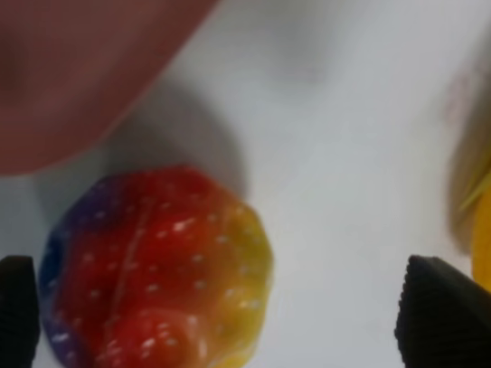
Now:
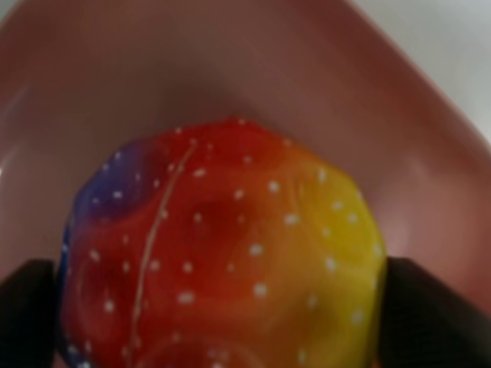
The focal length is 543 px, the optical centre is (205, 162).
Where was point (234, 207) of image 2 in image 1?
moved
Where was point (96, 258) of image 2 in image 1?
moved
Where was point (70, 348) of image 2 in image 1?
moved
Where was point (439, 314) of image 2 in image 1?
on the gripper
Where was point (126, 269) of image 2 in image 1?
moved
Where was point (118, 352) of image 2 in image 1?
moved
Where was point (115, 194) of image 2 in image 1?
moved
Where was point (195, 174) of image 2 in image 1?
moved
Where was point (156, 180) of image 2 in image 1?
moved
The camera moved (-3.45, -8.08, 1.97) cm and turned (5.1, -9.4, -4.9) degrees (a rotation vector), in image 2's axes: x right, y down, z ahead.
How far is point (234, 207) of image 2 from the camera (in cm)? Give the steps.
In image 1: it moved, so can't triangulate
Depth ~ 8.8 cm
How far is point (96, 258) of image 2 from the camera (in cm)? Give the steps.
In image 1: it moved, so can't triangulate
Depth ~ 9.0 cm
